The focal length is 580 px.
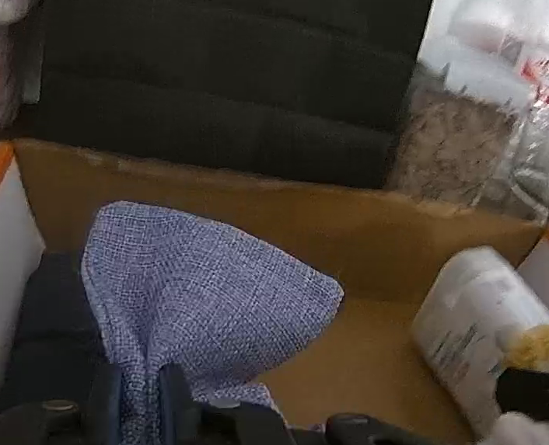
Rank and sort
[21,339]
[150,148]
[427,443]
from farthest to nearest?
1. [150,148]
2. [21,339]
3. [427,443]

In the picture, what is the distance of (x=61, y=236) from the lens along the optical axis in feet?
0.979

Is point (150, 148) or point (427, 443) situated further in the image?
point (150, 148)

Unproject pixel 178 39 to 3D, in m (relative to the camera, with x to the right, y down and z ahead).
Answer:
(-0.061, -0.123, 0.374)

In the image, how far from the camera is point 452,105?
0.421 m

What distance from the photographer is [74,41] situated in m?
0.363

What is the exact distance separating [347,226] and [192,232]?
0.520 feet

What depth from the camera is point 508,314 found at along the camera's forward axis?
0.275 m

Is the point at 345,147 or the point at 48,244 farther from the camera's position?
the point at 345,147

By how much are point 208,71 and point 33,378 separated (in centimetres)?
25.0

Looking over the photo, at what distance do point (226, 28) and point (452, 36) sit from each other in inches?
9.64

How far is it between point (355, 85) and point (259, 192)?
14.2 cm

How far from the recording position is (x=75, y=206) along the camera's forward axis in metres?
0.289

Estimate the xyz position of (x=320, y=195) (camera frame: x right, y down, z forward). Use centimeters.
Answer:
(2.5, -1.4, 30.8)

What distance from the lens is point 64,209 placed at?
11.41 inches

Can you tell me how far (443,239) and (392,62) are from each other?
131mm

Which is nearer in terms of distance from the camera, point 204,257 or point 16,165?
point 204,257

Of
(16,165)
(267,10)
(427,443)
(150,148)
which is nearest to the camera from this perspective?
(427,443)

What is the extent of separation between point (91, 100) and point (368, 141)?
20.1cm

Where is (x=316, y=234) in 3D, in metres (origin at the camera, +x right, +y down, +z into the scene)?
(0.023, 0.006, 0.324)

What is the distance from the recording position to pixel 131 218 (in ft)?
0.598

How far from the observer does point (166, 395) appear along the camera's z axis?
116mm

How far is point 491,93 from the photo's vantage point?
0.412m
